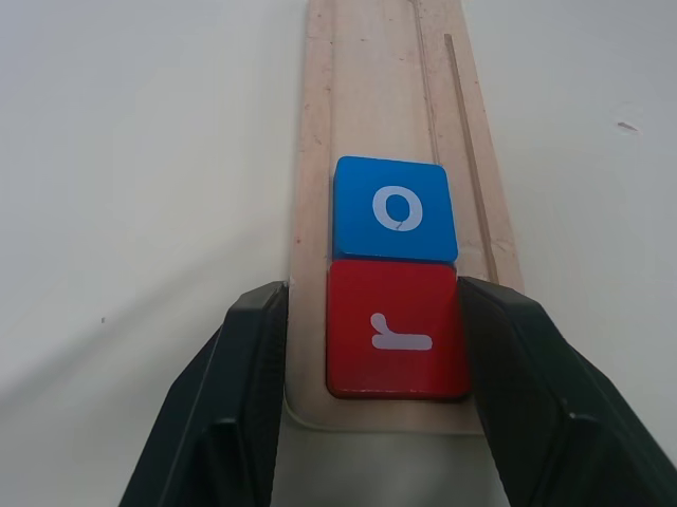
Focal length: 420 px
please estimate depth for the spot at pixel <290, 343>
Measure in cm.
9.8
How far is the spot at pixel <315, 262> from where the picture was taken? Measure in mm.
110
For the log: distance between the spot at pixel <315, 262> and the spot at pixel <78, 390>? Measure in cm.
6.7
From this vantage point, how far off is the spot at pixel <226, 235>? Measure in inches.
4.9
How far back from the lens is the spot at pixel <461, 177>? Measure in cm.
13.2
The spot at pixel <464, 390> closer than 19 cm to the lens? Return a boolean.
true
